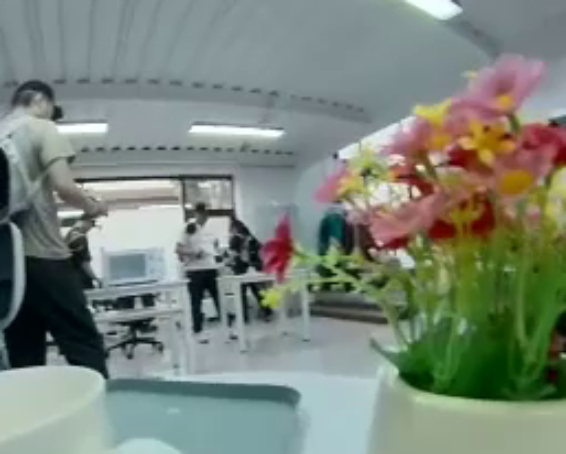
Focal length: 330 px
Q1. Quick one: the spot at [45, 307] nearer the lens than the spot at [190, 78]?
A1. Yes

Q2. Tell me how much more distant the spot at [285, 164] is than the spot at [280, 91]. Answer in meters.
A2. 2.01

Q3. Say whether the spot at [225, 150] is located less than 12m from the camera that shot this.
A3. Yes

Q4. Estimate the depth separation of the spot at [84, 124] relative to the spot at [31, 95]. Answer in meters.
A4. 1.93

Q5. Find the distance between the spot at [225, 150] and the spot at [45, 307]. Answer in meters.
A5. 4.65

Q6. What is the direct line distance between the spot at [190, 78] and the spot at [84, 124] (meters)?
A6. 1.25

